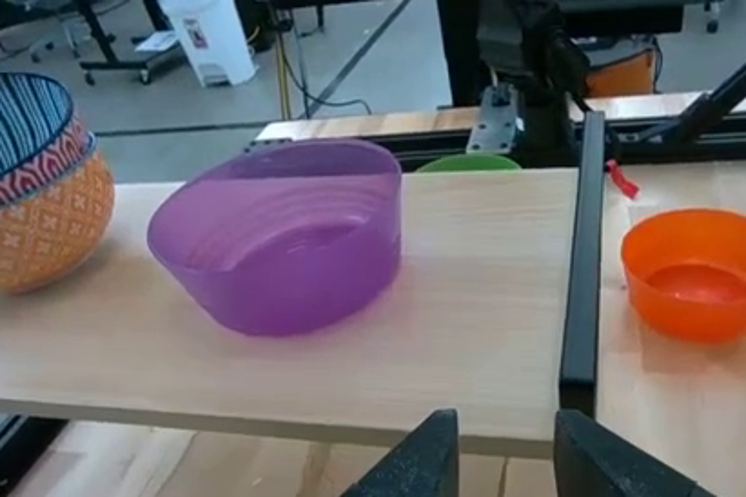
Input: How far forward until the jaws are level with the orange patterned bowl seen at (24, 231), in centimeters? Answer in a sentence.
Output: Along where the gripper points, the separation between its tips and the orange patterned bowl seen at (24, 231) is 18.4 centimeters.
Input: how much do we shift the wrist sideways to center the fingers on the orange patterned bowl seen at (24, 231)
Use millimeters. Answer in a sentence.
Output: The left-right offset of the orange patterned bowl seen at (24, 231) with respect to the end effector is 218 millimeters to the left.
